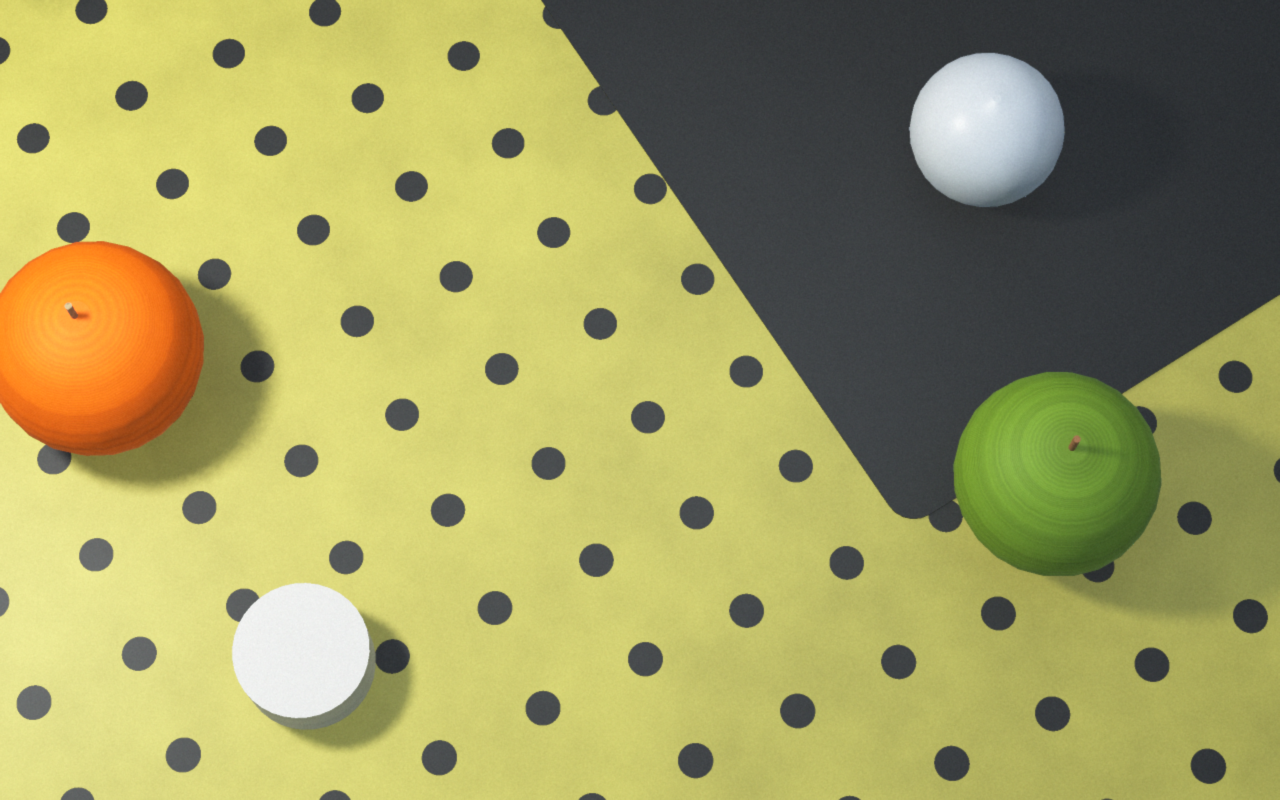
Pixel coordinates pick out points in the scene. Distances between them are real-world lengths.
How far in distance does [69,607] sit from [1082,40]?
17.26 inches

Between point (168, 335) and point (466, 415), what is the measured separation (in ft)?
0.383

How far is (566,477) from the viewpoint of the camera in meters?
0.941

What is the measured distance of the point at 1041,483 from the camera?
0.873 m

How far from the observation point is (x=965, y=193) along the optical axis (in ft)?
3.083

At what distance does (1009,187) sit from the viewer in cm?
93.5

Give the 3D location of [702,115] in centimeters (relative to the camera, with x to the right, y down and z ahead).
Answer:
(2.4, -10.9, 98.4)

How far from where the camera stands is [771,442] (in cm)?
94.5

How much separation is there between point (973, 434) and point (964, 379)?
60 millimetres

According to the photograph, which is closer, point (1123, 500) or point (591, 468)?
point (1123, 500)

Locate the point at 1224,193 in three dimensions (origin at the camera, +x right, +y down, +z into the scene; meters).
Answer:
(0.222, -0.078, 0.974)

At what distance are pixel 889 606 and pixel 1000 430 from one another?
0.084m

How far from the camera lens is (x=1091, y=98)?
986 mm

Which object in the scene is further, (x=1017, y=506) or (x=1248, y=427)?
(x=1248, y=427)

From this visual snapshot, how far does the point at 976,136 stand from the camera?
36.38 inches

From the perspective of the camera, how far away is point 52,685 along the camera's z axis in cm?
91.8
